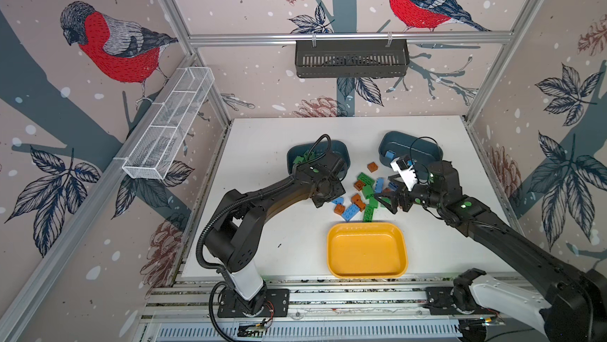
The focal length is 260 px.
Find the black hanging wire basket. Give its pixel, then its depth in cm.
(333, 58), 110.0 cm
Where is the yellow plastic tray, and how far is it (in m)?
(356, 250), 0.845 m
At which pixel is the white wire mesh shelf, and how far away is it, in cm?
(155, 150), 73.1 cm
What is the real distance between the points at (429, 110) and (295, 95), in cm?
66.1
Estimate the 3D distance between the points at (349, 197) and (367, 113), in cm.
47.6
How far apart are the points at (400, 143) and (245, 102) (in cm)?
75.2
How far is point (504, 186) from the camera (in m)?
1.041
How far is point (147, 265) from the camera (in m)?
0.761
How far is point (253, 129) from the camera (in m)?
1.237
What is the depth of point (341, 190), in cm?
81.7
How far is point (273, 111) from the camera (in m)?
1.255
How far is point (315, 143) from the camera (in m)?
0.839
